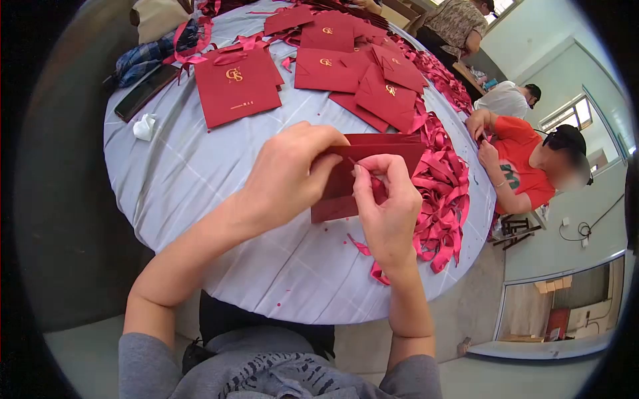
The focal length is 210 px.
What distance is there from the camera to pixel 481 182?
1.769 feet

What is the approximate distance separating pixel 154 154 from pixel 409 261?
404 mm

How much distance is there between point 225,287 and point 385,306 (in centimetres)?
24.8

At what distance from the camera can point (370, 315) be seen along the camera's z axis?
0.946 feet

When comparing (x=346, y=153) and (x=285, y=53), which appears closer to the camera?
(x=346, y=153)

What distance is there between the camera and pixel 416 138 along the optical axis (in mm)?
221

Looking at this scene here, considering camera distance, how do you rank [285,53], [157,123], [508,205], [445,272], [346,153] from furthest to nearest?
1. [508,205]
2. [285,53]
3. [445,272]
4. [157,123]
5. [346,153]

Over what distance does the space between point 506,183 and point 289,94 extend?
0.77m

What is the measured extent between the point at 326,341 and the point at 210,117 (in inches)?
22.27

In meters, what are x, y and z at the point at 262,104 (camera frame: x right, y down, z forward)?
(-0.116, -0.174, 0.322)

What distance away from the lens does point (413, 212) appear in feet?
0.59

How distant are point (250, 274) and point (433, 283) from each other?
13.40 inches

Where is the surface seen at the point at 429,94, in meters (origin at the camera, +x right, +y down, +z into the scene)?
(0.352, -0.378, 0.582)

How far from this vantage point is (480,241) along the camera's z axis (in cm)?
44.9

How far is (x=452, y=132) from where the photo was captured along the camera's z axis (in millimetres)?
555

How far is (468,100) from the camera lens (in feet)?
2.21

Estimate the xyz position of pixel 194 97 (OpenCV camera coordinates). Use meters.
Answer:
(-0.253, -0.198, 0.289)

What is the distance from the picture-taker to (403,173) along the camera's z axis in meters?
0.18

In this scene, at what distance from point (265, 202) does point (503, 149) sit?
91.4 cm

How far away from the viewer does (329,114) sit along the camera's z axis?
1.251 feet

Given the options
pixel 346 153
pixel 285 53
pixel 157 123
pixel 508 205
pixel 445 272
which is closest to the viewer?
pixel 346 153

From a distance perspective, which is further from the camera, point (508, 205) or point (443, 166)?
point (508, 205)

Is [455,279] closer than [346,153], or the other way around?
[346,153]
